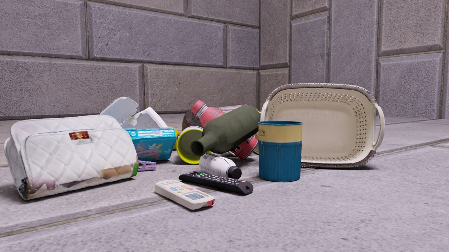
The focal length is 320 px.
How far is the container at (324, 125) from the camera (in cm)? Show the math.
Edge pixels: (260, 120), (384, 120)
Real span: about 28.4 cm
Span in pixels = 384 - 260 = 124 px
Depth = focal length * real span / span in pixels = 320 * 28.4 / 124 = 73.3 cm
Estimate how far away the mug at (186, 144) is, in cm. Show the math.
Edge pixels: (190, 126), (190, 164)
Real span: about 9.2 cm
Span in pixels = 164 - 126 = 38 px
Depth = focal length * real span / span in pixels = 320 * 9.2 / 38 = 77.5 cm
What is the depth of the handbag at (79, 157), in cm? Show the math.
Edge pixels: (8, 165), (131, 139)
Real span: about 21.9 cm
Span in pixels = sqrt((131 - 8)^2 + (165 - 139)^2) = 126 px
Depth = focal length * real span / span in pixels = 320 * 21.9 / 126 = 55.6 cm
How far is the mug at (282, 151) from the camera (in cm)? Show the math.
Edge pixels: (280, 120), (280, 181)
Real span: about 11.9 cm
Span in pixels = 181 - 120 = 61 px
Depth = focal length * real span / span in pixels = 320 * 11.9 / 61 = 62.4 cm
